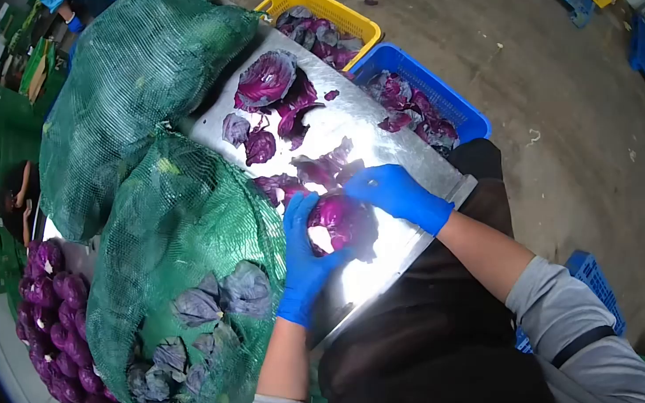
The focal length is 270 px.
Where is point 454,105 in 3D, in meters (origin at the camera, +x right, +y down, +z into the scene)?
(0.577, -0.427, 1.052)

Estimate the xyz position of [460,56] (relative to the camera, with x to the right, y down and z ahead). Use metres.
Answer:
(0.781, -0.854, 1.277)

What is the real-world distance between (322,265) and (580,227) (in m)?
1.98

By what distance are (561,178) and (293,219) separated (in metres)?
1.76

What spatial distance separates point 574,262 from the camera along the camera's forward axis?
3.834 feet

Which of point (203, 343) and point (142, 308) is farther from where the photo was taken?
point (203, 343)

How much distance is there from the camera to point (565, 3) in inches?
46.17

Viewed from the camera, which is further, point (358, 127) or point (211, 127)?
point (211, 127)

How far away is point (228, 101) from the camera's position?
540 millimetres

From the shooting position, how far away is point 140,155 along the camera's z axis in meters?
0.46

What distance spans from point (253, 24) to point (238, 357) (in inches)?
25.30

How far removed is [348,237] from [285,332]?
165 mm

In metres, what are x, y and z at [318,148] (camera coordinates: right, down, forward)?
(-0.007, -0.097, 0.496)

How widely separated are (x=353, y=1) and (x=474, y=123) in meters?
1.09

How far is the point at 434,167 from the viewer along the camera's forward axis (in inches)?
18.35

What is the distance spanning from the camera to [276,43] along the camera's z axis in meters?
0.52

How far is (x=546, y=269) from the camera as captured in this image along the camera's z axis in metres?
0.23

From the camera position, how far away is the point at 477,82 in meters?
1.27

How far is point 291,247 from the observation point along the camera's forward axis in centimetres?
38.8

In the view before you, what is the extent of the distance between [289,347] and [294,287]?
9.0cm
